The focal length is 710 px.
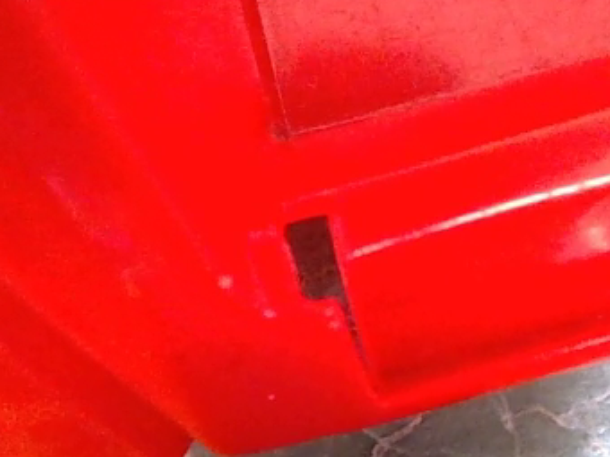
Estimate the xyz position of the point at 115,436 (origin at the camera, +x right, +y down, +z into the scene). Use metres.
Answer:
(-0.013, 0.015, 0.050)

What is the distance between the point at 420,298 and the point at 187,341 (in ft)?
0.051

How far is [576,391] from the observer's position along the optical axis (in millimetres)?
89

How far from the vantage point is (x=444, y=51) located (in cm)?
8.3

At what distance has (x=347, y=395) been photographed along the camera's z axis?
0.050 metres

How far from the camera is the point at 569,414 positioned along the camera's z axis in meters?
0.090

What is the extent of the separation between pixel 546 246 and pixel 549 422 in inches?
2.13

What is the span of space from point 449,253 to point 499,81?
0.046 meters

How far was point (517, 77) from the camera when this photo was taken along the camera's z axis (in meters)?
0.083

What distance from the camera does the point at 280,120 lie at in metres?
0.085

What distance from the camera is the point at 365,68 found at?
84 mm

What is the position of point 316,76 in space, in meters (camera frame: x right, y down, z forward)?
(0.001, -0.018, 0.084)

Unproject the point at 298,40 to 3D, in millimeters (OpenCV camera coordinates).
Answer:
(-1, -22, 84)

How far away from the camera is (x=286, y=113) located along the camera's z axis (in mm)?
85

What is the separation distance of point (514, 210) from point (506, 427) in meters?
0.057

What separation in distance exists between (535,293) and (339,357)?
0.048ft

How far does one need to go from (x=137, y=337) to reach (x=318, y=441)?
0.193ft

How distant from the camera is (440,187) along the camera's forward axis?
43 mm
